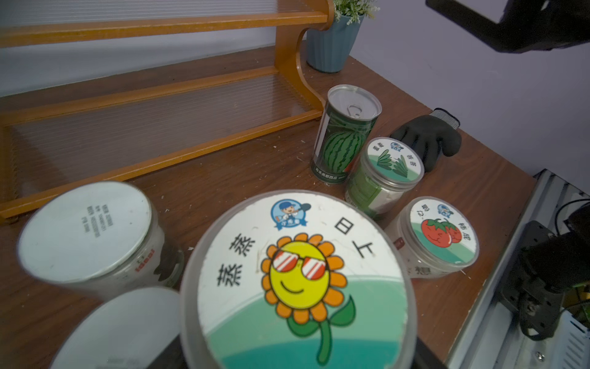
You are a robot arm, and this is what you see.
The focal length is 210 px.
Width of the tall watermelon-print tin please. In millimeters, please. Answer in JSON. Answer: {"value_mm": 68}
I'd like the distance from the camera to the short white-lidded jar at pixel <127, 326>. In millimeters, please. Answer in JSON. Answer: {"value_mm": 127}
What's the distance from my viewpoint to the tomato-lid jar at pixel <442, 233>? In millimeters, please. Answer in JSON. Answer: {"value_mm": 228}
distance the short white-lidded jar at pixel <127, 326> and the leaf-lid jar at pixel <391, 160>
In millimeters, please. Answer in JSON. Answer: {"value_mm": 302}
